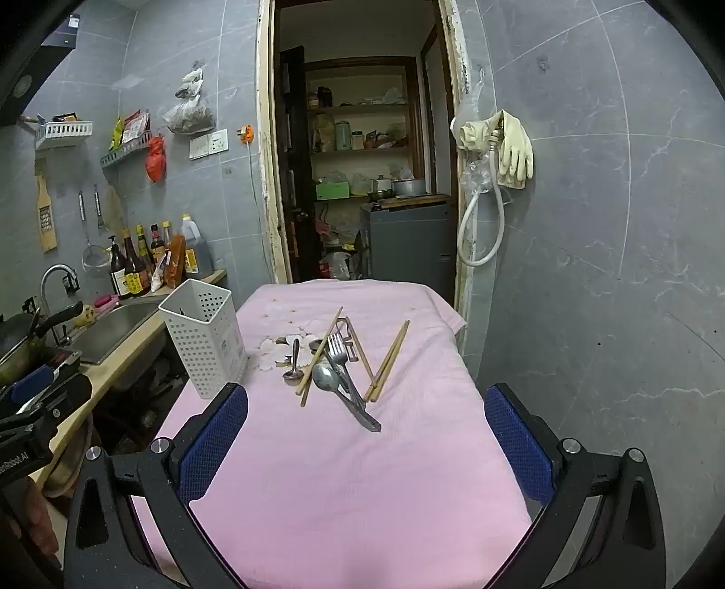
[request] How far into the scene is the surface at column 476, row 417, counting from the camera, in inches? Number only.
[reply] 13.0
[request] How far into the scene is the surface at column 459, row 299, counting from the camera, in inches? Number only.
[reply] 44.1
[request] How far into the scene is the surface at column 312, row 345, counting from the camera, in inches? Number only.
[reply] 20.3
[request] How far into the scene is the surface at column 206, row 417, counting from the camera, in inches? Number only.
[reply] 3.0
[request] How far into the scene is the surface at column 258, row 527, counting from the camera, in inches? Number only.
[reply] 8.0
